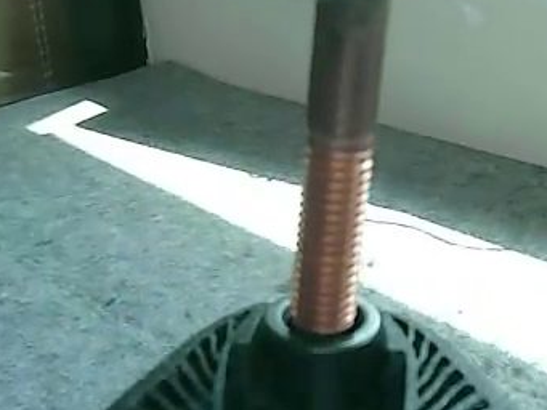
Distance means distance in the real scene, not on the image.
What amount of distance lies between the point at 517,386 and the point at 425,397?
0.235 meters

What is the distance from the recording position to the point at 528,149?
1.682ft

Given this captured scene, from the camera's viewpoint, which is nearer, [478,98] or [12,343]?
[12,343]

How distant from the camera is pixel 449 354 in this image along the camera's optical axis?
0.106 meters

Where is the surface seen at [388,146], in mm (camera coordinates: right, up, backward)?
(90, 46, -558)

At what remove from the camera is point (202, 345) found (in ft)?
0.367

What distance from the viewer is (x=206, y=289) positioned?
1.316 feet

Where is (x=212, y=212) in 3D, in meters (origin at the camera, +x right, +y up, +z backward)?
(-0.040, -0.005, -0.483)

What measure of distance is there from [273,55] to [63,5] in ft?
0.878

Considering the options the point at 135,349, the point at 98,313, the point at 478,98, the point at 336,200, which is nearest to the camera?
the point at 336,200

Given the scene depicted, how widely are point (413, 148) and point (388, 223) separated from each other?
0.121m

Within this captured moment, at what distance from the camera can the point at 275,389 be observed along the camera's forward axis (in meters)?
0.112

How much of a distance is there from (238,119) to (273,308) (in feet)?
1.728

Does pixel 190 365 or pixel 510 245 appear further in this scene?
pixel 510 245

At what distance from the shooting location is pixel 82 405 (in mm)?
330

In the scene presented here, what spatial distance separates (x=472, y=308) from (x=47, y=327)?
216 millimetres

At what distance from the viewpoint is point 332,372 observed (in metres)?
0.107

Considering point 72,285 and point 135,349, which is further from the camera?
point 72,285

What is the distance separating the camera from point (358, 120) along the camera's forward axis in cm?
9.4

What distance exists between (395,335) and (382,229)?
333 millimetres

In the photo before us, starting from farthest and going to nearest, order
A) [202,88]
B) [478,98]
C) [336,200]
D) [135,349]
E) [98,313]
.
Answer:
[202,88]
[478,98]
[98,313]
[135,349]
[336,200]

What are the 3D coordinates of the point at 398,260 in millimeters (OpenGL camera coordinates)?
(71, -32, -410)

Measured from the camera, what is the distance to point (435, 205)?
46.4cm
